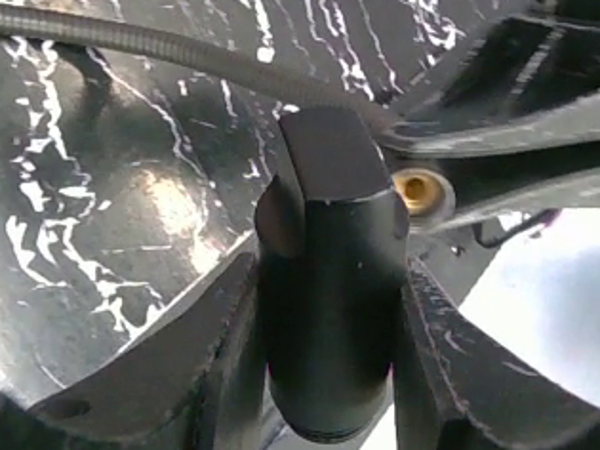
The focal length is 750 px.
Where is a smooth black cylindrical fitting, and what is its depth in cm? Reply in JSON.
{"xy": [330, 210], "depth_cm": 10.7}
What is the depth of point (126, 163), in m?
0.37
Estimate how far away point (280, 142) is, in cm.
11.7
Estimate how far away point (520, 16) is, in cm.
26.2
